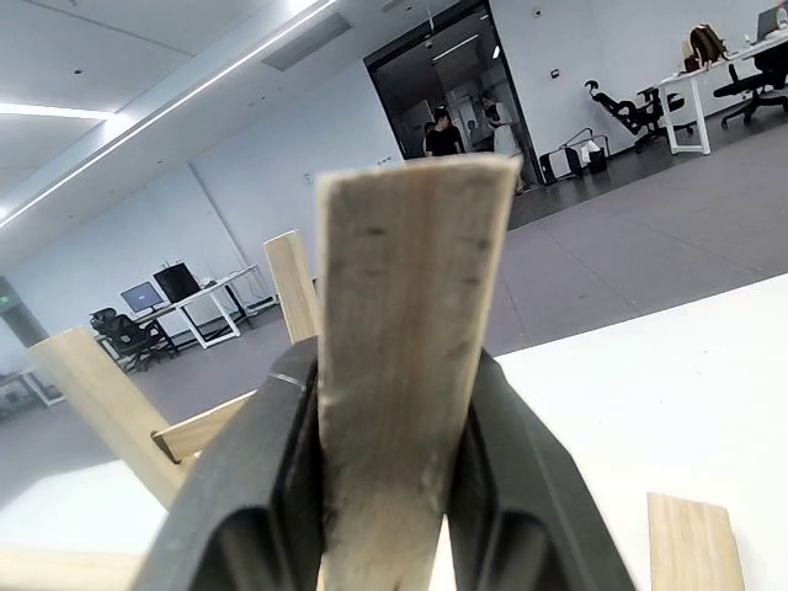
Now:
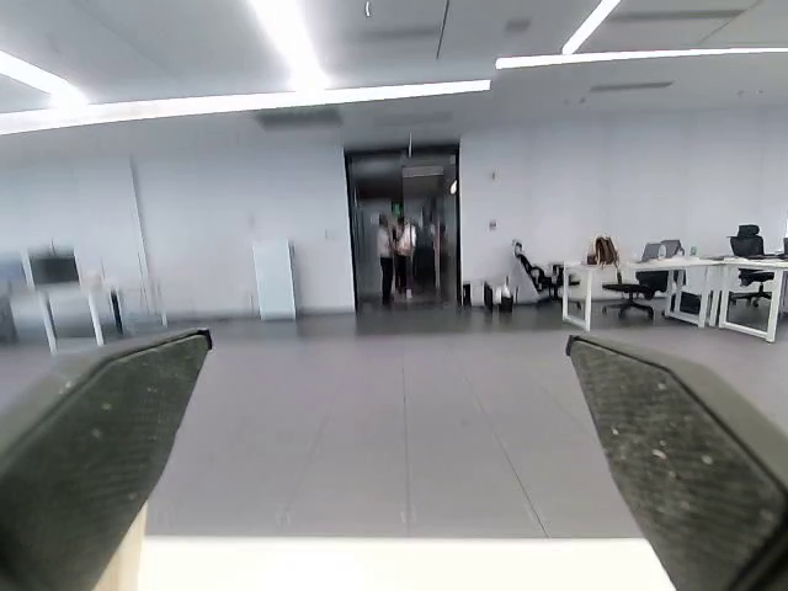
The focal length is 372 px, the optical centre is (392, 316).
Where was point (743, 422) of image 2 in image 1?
on the gripper
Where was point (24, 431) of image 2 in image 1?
on the gripper
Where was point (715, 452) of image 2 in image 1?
on the gripper
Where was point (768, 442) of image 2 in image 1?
on the gripper
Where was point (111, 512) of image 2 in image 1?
on the gripper
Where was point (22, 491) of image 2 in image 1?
on the gripper
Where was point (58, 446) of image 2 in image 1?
on the gripper
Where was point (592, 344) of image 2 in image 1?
on the gripper
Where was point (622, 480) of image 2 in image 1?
on the gripper
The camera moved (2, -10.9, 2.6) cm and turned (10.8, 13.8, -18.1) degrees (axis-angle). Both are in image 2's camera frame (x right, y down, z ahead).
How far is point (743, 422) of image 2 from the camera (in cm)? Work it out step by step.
Match in image 1: it moves with the camera, so can't triangulate
Estimated depth ≈ 5.2 cm
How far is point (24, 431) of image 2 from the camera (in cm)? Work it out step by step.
Match in image 1: it moves with the camera, so can't triangulate
Estimated depth ≈ 4.9 cm
